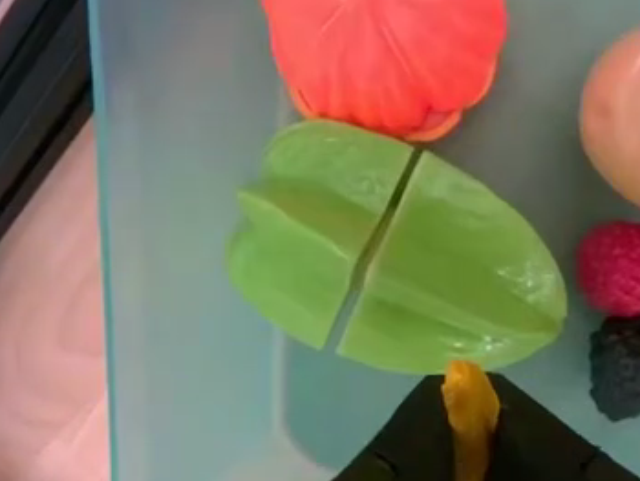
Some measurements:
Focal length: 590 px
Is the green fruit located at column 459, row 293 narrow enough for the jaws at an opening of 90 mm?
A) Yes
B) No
A)
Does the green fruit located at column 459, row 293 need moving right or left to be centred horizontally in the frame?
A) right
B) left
B)
